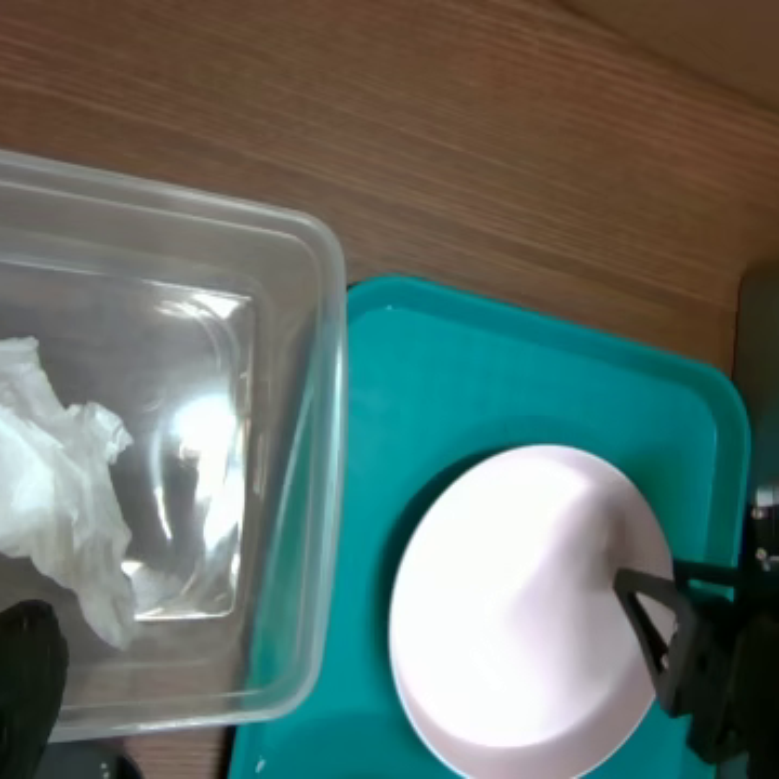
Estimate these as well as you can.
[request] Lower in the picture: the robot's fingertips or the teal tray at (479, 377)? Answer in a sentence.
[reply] In the picture, the robot's fingertips appear lower than the teal tray at (479, 377).
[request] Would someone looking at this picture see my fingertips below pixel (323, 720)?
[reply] No.
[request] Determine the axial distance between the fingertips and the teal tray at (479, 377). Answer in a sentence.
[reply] Looking down the gripper's axis, the fingertips are behind the teal tray by 297 millimetres.
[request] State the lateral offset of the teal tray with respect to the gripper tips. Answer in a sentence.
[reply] I need to move sideways to line up with the teal tray, and the move is 43 millimetres to the right.
